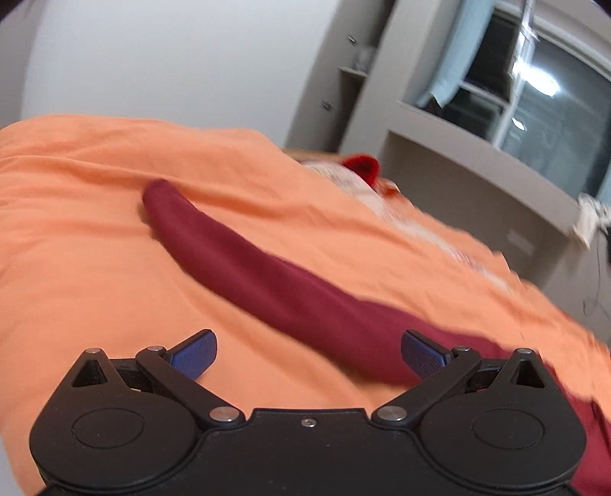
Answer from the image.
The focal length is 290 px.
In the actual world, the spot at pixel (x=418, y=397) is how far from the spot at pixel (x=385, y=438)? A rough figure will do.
~2 centimetres
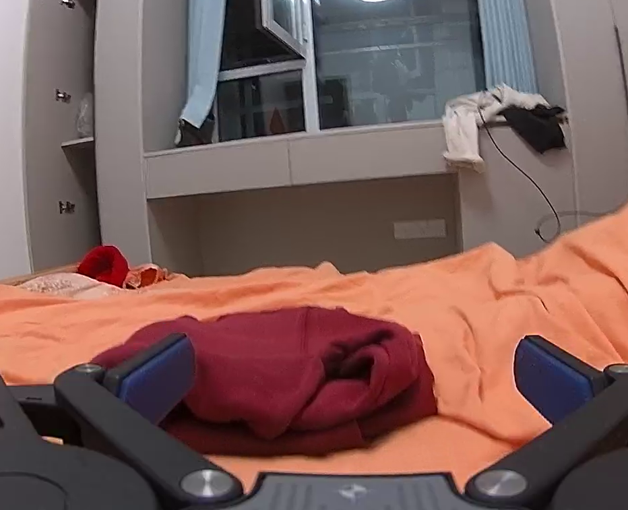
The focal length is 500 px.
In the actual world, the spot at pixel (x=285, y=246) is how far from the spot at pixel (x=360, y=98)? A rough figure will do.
~96 centimetres
